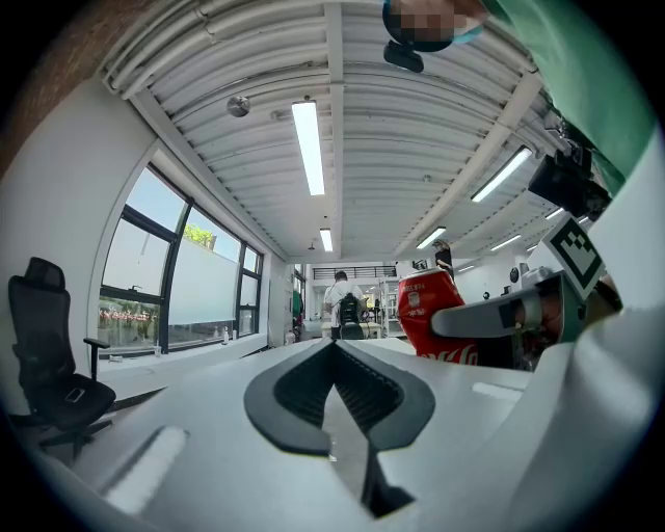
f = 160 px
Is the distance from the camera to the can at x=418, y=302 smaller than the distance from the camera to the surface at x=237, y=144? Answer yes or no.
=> yes
